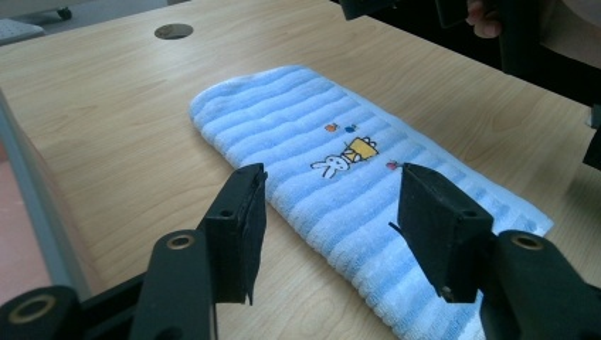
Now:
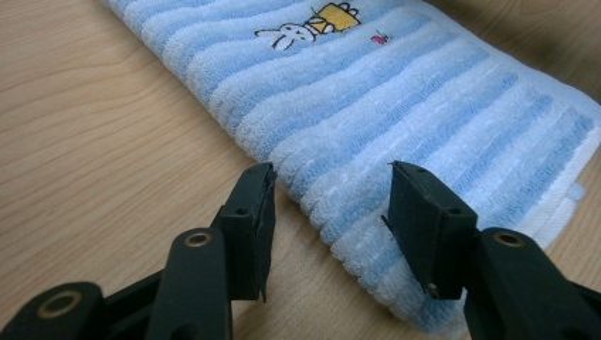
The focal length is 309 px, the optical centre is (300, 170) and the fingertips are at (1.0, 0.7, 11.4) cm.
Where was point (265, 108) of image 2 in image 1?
[325, 221]
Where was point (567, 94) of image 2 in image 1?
[519, 204]
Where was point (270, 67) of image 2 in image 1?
[324, 192]
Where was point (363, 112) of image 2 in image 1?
[385, 221]
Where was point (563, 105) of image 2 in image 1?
[516, 212]
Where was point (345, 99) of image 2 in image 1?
[372, 212]
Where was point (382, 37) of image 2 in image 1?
[393, 163]
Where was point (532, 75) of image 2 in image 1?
[495, 189]
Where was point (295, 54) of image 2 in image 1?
[338, 181]
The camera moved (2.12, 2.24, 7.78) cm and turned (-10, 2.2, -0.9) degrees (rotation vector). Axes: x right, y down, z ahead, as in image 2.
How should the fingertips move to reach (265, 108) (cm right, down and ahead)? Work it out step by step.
Same point in image 1: (325, 221)
Lens distortion: small
Corrected for the turn = (325, 221) rotated by (10, -2.2, 0.9) degrees = (312, 167)
Shift in y = 167 − 108 = 59 px
Pixels from centre = 167 − 170 = -3 px
Depth = (focal length × move down − pixels from centre × move ahead) / shift = (309 × 2.24 − (-3) × 7.78) / 59 = (692.16 − (-23.34)) / 59 = 715.5 / 59 = 12.1 cm
Right of the camera = (x − centre x) × depth / focal length = (265 − 300) × 12.1 / 309 = -1.4 cm
Down from the camera = (y − centre y) × depth / focal length = (108 − 170) × 12.1 / 309 = -2.4 cm
Offset = (right, down, depth) − fingertips = (-1.4, -2.4, 12.1) − (1.0, 0.7, 11.4) = (-2.4, -3.1, 0.7) cm
Between the fingers? no
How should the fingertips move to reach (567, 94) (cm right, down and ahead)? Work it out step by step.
Same point in image 1: (519, 204)
Lens distortion: small
Corrected for the turn = (519, 204) rotated by (10, -2.2, 0.9) degrees = (501, 153)
Shift in x = 501 − 567 = -66 px
Pixels from centre = 501 − 300 = 201 px
Depth = (focal length × move right − pixels from centre × move ahead) / shift = (309 × 2.12 − 201 × 7.78) / (-66) = (655.08 − 1563.78) / (-66) = -908.7 / (-66) = 13.8 cm
Right of the camera ≈ 12.1 cm
Down from the camera ≈ -3.4 cm
Offset = (right, down, depth) − fingertips = (12.1, -3.4, 13.8) − (1.0, 0.7, 11.4) = (11.1, -4.1, 2.4) cm
Between the fingers? no
